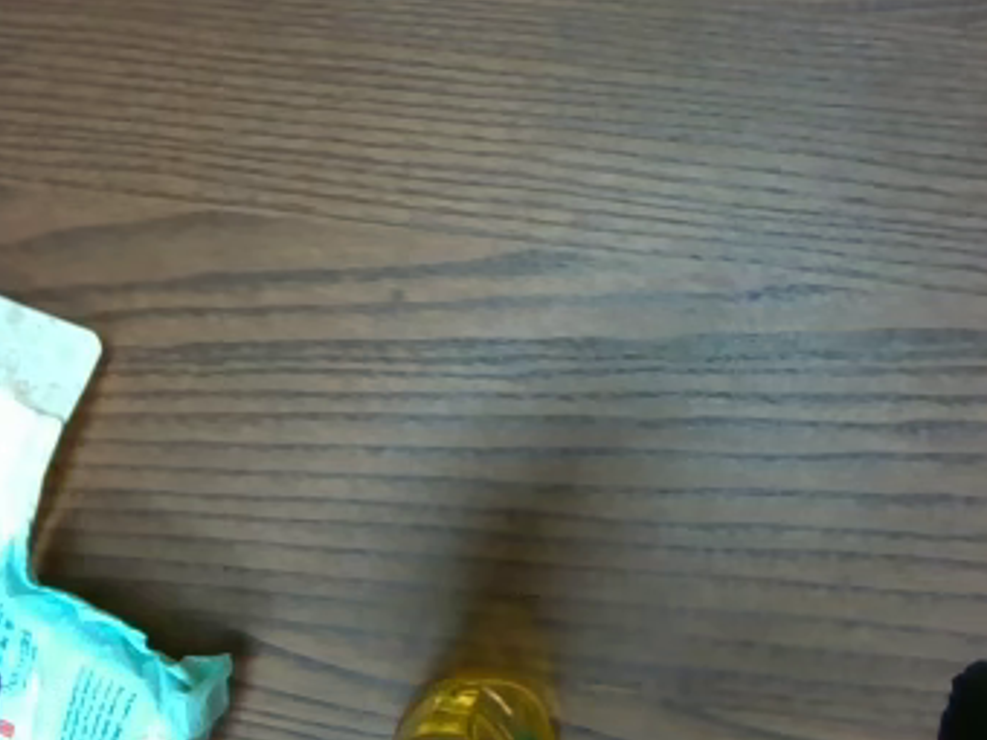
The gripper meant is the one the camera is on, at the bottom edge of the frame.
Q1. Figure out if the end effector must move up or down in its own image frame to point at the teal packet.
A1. down

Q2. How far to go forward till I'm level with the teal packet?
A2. 10.8 centimeters

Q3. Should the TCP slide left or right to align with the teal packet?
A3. left

